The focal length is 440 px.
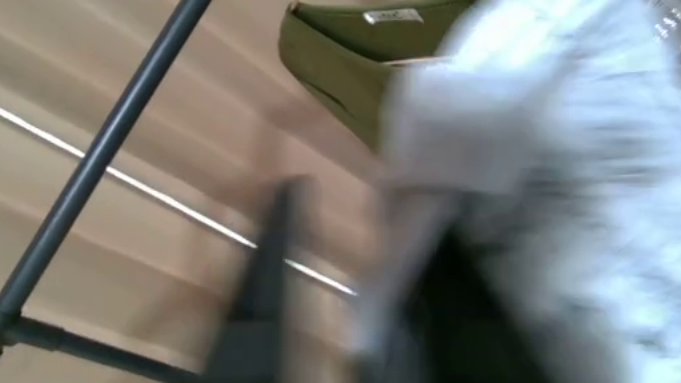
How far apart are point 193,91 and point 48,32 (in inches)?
7.21

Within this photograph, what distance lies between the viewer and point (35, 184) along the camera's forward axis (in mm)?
527

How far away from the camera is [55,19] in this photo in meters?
0.501

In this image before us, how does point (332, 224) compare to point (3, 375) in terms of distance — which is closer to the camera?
point (3, 375)

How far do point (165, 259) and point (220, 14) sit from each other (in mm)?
366

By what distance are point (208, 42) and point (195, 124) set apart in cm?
11.6

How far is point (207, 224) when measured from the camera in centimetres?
66.0

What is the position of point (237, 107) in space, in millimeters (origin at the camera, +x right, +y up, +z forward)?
(-154, 126, 642)

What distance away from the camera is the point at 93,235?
1.904ft

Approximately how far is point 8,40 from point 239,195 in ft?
1.147

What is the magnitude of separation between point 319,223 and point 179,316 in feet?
0.925

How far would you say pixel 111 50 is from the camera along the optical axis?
0.538m

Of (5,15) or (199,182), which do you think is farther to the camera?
(199,182)

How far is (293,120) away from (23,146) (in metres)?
0.373

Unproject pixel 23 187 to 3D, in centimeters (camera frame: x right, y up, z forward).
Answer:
(-40.2, 0.5, 52.1)

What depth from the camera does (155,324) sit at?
65.9 centimetres

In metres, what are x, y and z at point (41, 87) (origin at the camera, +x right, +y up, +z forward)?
(-0.370, 0.129, 0.514)

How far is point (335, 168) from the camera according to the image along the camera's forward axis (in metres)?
0.759

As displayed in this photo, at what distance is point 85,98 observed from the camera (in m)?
0.539

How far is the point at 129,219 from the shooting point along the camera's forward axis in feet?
1.959

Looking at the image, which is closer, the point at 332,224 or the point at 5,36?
the point at 5,36
